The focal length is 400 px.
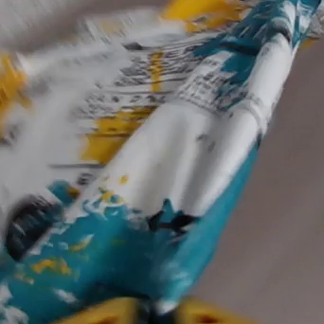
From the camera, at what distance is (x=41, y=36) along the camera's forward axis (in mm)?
647

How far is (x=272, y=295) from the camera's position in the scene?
1.301 feet

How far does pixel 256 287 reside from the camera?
0.403 metres

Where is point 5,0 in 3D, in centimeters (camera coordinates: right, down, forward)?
(-26.6, -27.2, 60.1)

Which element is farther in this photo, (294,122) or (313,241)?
(294,122)

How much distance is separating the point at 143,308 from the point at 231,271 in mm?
349

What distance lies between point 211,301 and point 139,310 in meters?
0.335

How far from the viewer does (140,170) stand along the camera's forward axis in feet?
0.410

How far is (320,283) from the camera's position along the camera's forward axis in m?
0.401

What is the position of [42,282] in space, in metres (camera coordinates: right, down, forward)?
(-0.036, 0.037, 0.113)

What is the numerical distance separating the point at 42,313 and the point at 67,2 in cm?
70.5

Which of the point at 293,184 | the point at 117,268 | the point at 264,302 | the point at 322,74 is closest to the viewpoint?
the point at 117,268

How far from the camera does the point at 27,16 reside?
25.79 inches

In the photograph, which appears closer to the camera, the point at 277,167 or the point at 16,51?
the point at 277,167

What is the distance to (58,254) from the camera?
0.116 m

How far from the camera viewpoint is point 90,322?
0.254 feet

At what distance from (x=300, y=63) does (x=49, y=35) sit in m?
0.427
